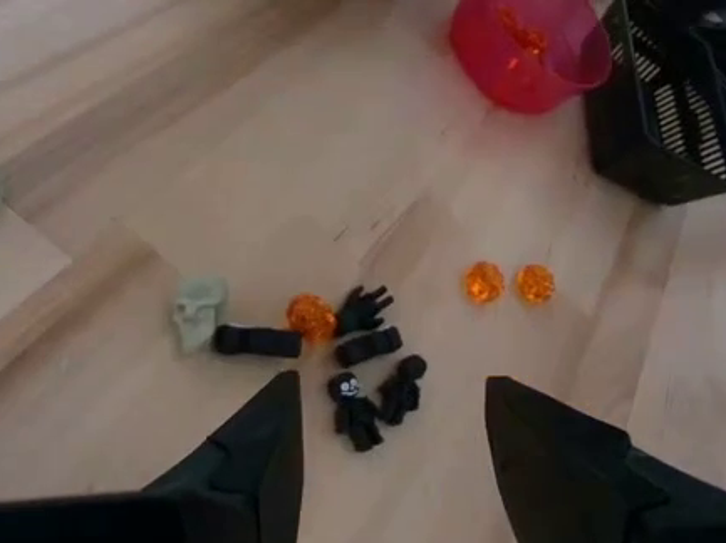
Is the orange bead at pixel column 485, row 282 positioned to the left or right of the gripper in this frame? The answer is right.
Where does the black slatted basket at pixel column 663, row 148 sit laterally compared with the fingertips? About 18.7 cm to the right.
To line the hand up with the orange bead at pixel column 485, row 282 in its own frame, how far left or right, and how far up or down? Move 5.3 cm to the right and 3.6 cm down.
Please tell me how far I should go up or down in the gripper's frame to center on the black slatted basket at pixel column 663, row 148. You'd move 3.2 cm up.
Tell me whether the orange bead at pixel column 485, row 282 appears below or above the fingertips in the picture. The orange bead at pixel column 485, row 282 appears above the fingertips in the picture.
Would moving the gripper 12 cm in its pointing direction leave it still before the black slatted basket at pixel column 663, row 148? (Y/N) Y
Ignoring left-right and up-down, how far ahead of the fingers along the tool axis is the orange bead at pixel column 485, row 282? Approx. 19.6 cm.
